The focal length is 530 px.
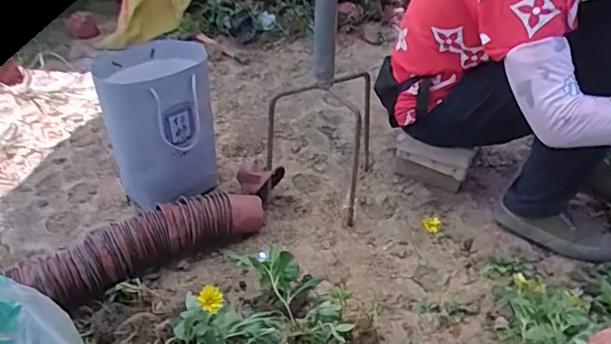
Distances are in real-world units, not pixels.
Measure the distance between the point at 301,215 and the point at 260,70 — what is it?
681 millimetres

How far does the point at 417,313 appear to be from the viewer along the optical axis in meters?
0.982

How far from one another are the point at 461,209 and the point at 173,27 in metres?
1.369

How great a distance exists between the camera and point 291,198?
1.243 m

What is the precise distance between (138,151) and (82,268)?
0.261 metres

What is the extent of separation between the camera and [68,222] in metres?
1.179

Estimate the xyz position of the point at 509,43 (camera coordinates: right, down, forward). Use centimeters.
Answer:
(34.4, -21.6, 89.5)

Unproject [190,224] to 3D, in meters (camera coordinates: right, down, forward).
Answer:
(-0.225, 0.103, 1.039)

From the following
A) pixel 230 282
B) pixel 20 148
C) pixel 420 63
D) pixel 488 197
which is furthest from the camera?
pixel 20 148

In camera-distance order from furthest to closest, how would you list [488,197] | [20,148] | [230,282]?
[20,148] > [488,197] > [230,282]

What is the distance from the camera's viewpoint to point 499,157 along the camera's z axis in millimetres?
1414

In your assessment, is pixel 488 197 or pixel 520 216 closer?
pixel 520 216

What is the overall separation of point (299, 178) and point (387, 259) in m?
0.327

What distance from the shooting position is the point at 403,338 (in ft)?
3.074

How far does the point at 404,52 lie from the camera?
3.689ft

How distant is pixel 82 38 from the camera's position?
202.9 centimetres

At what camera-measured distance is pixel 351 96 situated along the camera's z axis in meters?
1.643

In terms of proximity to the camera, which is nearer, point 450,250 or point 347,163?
point 450,250

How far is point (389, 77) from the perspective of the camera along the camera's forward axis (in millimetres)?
1216

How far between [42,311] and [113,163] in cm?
66.9

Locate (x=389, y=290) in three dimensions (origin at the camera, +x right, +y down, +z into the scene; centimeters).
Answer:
(16.2, 22.9, 102.4)

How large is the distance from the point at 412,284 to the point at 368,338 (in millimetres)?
194

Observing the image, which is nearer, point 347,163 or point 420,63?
point 420,63
